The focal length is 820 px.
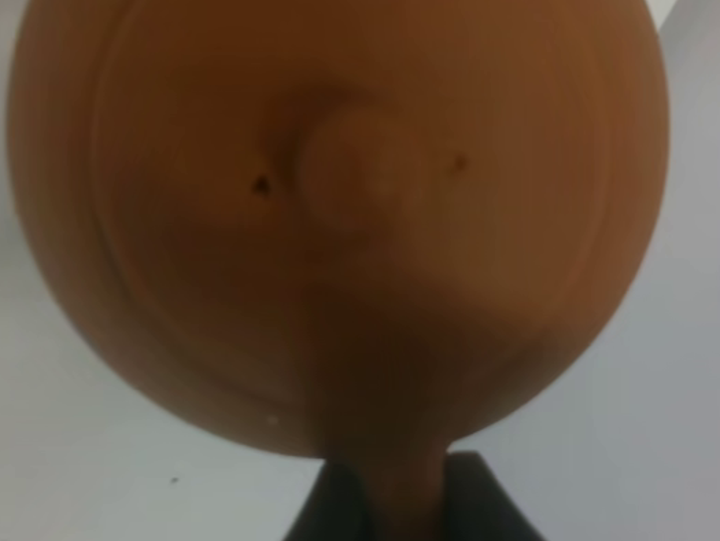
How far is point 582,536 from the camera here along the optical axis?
46.2 cm

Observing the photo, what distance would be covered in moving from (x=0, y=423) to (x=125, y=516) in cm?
7.5

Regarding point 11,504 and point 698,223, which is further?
point 698,223

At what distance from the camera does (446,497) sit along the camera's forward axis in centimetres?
10.2

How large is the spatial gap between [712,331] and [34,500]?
0.325 meters

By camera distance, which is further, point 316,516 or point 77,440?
point 77,440

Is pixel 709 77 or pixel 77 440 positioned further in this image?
pixel 709 77

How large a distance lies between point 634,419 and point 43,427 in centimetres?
32.5

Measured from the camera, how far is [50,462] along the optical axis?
20.8cm

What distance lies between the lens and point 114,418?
8.52 inches

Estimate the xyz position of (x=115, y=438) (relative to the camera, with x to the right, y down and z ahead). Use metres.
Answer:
(-0.065, 0.045, 0.222)

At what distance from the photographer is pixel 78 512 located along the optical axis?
0.231 m

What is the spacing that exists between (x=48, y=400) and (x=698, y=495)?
337 mm

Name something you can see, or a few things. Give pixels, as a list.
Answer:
- brown teapot (340, 198)

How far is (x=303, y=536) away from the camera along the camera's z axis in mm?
93

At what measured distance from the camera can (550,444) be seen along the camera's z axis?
475 millimetres

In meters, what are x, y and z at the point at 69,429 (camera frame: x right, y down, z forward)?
(-0.072, 0.039, 0.206)

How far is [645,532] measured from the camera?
0.440 meters
